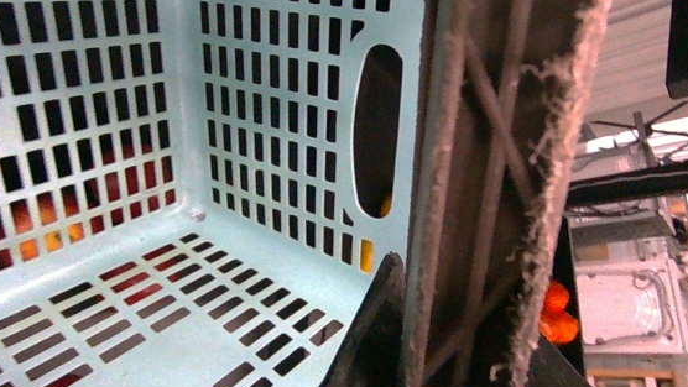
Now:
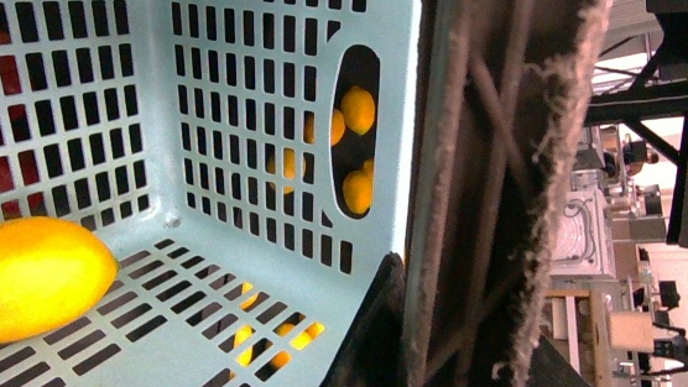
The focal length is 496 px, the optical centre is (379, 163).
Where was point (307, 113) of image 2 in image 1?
moved
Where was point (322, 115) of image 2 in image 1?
moved
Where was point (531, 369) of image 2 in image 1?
on the gripper
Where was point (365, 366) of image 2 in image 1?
on the gripper
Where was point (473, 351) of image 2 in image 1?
on the gripper
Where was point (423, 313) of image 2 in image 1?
on the gripper
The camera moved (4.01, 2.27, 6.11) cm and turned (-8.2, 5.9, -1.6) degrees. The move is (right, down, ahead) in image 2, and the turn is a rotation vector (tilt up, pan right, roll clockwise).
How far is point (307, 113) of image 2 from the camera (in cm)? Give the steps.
Same point in image 1: it moved, so can't triangulate
Depth by eye ≈ 28.8 cm
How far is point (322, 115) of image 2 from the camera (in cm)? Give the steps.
Same point in image 1: it moved, so can't triangulate
Depth by eye ≈ 27.6 cm
